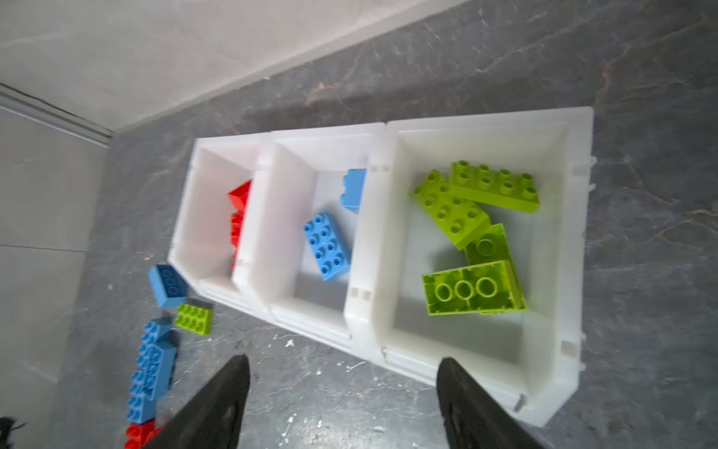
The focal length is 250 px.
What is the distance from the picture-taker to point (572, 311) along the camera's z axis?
5.05 inches

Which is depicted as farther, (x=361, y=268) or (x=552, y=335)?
(x=361, y=268)

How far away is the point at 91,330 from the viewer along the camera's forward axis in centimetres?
50.6

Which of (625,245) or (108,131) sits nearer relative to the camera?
(625,245)

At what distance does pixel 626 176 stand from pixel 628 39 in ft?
0.35

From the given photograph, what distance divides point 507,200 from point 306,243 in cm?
20.4

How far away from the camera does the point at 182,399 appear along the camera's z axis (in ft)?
1.16

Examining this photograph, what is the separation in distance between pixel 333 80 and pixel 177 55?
11.02 inches

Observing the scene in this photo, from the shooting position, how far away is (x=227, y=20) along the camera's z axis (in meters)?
0.34

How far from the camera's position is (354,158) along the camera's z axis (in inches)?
9.69

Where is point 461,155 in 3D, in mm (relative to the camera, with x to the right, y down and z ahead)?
(93, -51, 198)

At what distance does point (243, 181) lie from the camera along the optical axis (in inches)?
14.09

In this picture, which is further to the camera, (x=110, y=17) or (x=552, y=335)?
(x=110, y=17)

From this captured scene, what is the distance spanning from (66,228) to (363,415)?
80.7 cm

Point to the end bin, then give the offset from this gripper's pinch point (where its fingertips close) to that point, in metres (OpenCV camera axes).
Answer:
[575, 272], offset (0.122, -0.027, 0.036)

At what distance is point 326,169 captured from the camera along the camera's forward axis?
29.6 cm

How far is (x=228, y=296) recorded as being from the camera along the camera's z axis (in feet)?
0.94

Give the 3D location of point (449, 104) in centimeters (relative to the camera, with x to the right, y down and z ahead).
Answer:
(10.7, -11.4, 25.4)
